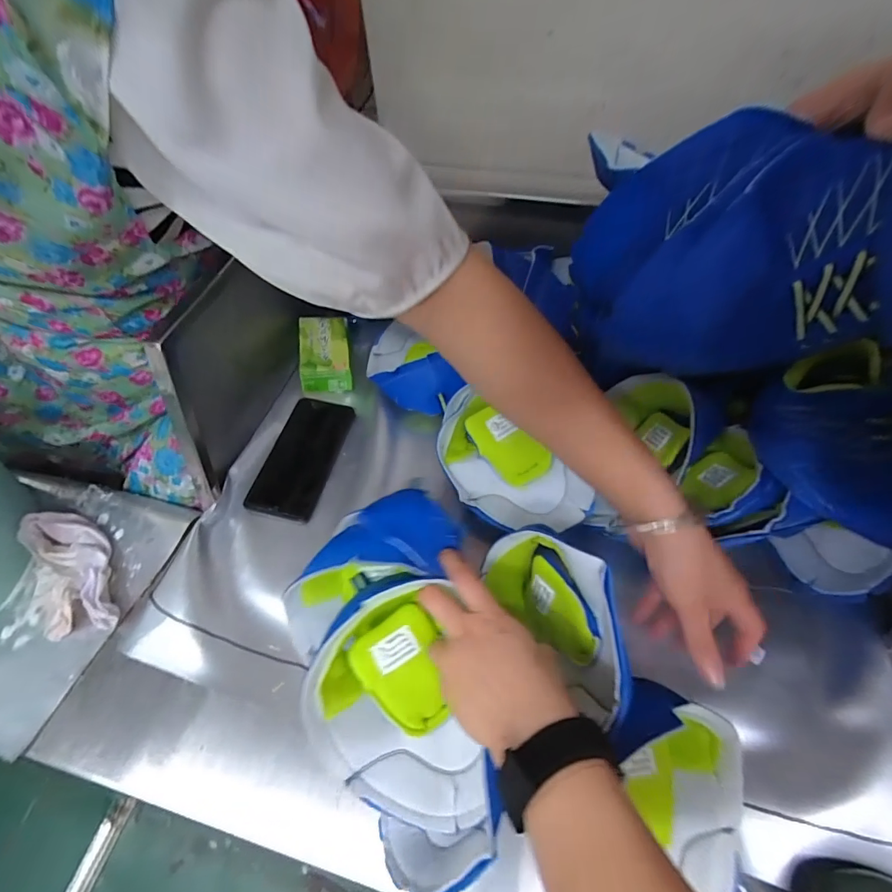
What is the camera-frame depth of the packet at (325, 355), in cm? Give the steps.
Edge pixels: (325, 316), (325, 393)
True span across the line of sight: about 10.5 cm
Span in the image = 393 - 316 = 77 px
Focal length: about 450 px
Distance = focal length * true span / span in the image = 450 * 10.5 / 77 = 61.4 cm
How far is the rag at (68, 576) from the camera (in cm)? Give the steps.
Edge pixels: (60, 512), (60, 640)
True span across the line of sight: about 13.8 cm
Span in the image = 640 - 512 = 128 px
Distance = focal length * true span / span in the image = 450 * 13.8 / 128 = 48.5 cm
